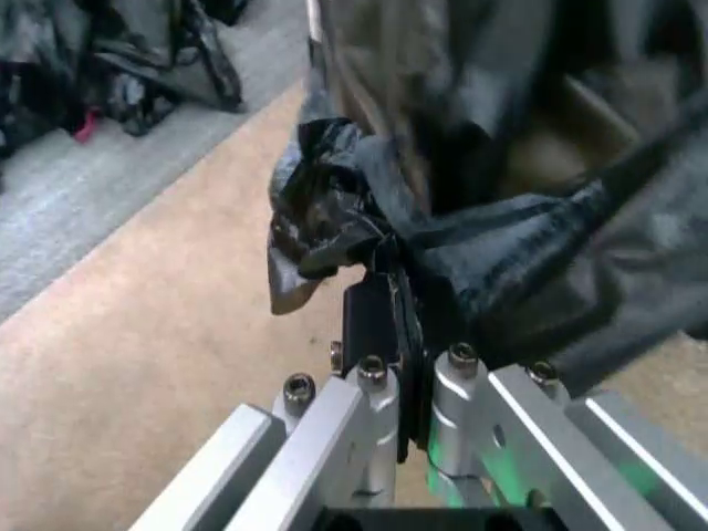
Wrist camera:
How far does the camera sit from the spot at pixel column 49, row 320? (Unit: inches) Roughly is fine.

Roughly 23 inches.

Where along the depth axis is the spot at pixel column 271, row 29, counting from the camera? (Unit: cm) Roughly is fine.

99 centimeters, roughly.

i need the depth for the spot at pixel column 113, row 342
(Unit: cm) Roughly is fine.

About 56 centimeters.

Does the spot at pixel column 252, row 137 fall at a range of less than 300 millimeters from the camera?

No.

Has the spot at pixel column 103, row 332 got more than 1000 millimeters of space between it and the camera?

No.

